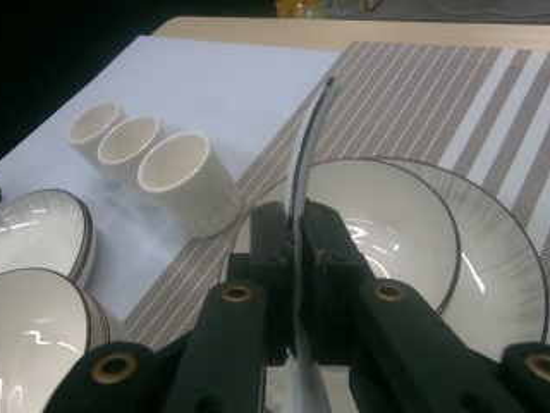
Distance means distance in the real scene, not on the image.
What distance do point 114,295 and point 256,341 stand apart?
287 mm

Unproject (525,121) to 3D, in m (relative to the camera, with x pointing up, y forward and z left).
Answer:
(0.064, 0.291, -0.189)

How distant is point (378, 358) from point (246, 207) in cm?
26.4

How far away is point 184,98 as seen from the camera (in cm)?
46.7

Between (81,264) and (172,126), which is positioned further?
(172,126)

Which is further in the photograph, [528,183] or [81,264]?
[81,264]

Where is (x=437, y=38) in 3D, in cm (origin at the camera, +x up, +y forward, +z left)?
(18.1, 41.0, -17.5)

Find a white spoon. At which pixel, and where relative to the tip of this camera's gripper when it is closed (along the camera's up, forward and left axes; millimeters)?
[310, 136], offset (26, -6, -7)

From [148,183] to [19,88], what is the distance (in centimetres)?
53.4

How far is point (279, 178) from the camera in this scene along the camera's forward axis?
333 mm

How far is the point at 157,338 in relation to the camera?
0.893 feet

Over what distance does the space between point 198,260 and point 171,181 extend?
0.070 m

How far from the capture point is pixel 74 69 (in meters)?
0.688

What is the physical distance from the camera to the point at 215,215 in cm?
29.5

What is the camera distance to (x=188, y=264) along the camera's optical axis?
306 millimetres

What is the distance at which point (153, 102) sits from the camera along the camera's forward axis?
48.6 centimetres

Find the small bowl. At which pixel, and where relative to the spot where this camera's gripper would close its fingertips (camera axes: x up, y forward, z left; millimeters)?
(397, 224), offset (-4, 112, -69)

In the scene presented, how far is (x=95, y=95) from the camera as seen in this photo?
558 mm

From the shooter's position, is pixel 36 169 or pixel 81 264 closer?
pixel 81 264
